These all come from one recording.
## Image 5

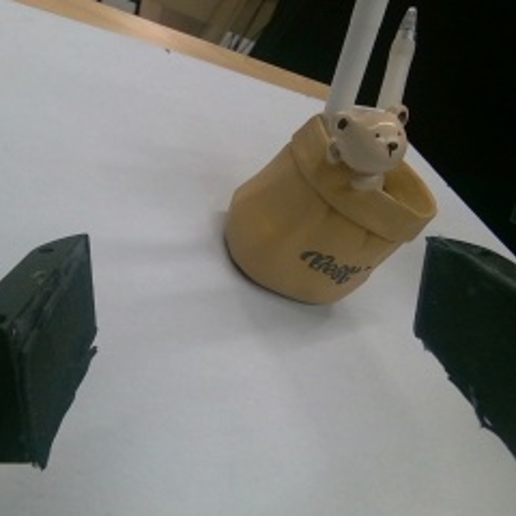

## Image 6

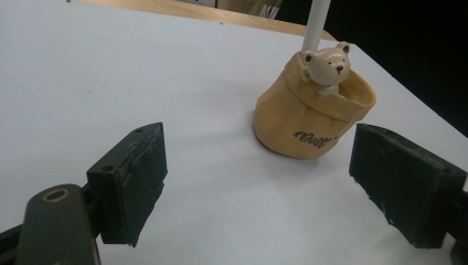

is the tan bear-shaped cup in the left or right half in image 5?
right
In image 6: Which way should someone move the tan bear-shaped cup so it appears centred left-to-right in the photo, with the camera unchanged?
left
